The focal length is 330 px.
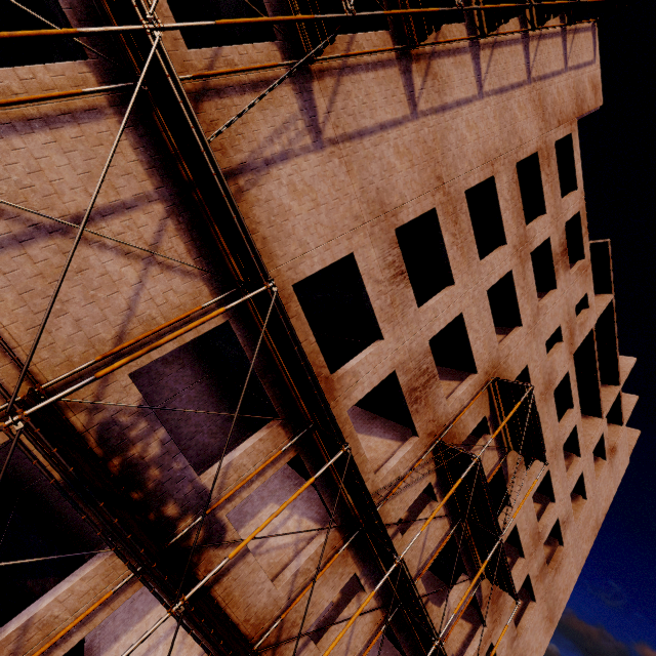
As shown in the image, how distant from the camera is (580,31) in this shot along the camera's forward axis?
53.9 ft

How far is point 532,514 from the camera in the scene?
1756 centimetres

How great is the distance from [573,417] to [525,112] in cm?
1709

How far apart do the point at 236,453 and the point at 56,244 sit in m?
5.49

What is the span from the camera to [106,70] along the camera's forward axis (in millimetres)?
5766

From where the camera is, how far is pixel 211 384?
598 inches

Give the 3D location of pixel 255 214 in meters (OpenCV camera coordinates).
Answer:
(-1.66, -2.60, 7.52)

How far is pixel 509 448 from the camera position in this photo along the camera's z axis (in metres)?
15.0

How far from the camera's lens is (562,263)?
17.3 meters

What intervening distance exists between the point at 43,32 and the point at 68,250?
2989mm

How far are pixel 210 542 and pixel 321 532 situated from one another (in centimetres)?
348

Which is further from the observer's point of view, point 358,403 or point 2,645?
point 358,403

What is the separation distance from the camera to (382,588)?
36.3 feet

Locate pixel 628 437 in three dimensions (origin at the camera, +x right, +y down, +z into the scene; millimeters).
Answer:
(27559, 10000, 30047)

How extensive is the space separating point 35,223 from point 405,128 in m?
9.60

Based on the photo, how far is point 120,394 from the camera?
247 inches

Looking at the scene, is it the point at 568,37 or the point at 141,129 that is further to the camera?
the point at 568,37

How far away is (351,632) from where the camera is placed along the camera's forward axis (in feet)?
33.9

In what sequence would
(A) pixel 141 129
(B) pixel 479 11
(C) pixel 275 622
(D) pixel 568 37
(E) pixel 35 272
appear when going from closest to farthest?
(E) pixel 35 272 < (A) pixel 141 129 < (C) pixel 275 622 < (B) pixel 479 11 < (D) pixel 568 37

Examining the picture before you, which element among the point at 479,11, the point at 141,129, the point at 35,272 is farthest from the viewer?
the point at 479,11

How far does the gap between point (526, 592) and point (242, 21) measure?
28.7m

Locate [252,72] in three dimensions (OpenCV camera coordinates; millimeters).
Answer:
(-1662, -5641, 7234)

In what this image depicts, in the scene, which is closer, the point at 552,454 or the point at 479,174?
the point at 479,174
